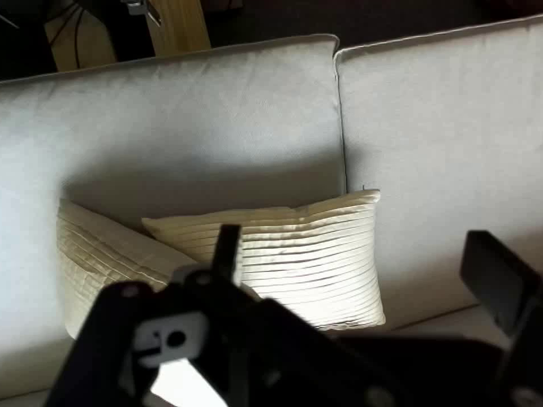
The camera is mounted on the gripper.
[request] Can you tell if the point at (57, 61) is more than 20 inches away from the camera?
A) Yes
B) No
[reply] A
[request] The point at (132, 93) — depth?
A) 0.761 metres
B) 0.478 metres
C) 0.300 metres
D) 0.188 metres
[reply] A
